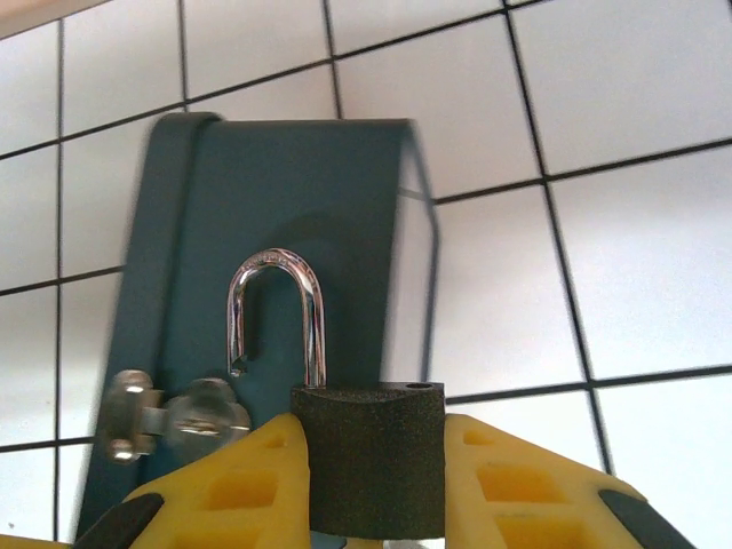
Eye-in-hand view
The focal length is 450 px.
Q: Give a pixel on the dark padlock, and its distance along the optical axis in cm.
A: (372,469), 8.2 centimeters
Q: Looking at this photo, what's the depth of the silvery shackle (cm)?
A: ~9.9 centimeters
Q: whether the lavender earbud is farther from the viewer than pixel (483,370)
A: no lavender earbud visible
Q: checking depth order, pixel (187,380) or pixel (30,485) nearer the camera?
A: pixel (187,380)
